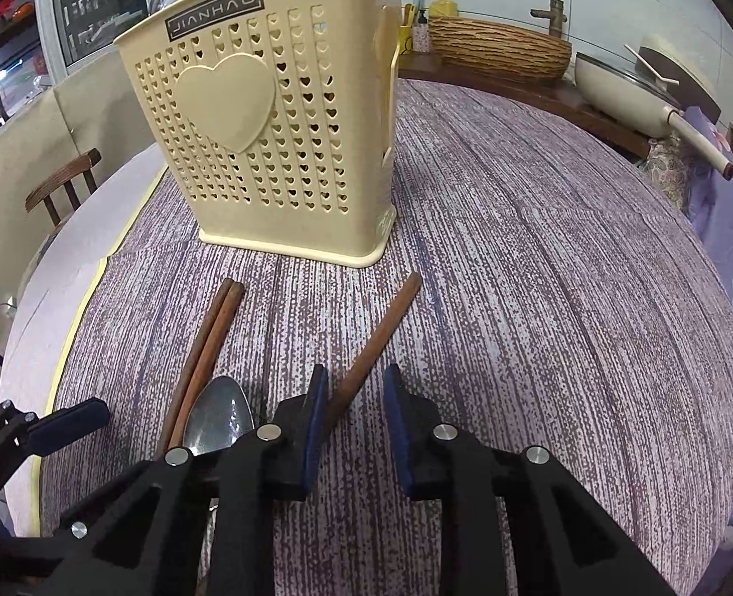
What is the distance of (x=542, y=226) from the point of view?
19.0 cm

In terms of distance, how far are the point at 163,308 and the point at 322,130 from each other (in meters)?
0.14

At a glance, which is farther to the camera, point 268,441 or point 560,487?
point 268,441

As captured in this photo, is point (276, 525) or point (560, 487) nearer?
point (560, 487)

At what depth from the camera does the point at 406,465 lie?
0.231 feet

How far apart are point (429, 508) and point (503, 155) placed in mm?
295

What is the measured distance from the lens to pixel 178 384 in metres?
0.12

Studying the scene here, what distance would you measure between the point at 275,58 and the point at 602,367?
0.675 feet

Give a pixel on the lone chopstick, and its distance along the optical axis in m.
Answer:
(380, 337), 0.142 m

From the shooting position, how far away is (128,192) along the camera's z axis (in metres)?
0.26

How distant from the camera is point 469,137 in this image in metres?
0.28

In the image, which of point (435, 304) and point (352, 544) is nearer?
point (352, 544)

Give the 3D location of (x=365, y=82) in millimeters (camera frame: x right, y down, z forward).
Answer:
(1, -79, 93)

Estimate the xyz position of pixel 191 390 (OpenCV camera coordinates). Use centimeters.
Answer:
(-8.1, 4.3, 12.2)

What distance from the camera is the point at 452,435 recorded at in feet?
0.25

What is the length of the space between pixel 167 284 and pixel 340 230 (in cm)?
11.9

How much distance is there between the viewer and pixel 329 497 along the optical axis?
0.327ft

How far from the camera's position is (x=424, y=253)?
0.18m
